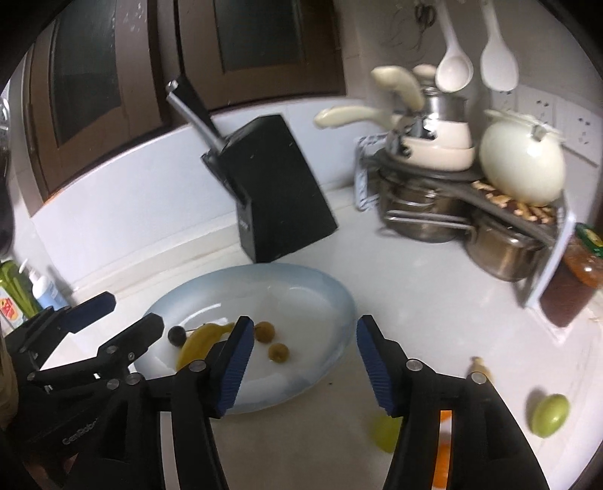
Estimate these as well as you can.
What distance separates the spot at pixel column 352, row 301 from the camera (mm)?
About 268 mm.
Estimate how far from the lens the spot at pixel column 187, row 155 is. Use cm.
About 33.3 cm.
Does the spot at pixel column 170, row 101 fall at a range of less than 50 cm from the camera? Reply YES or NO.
YES.
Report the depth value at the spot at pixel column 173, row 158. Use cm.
About 32.4 cm.
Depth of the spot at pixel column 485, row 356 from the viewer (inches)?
About 7.8 in.
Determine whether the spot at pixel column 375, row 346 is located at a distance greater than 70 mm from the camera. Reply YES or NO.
YES.
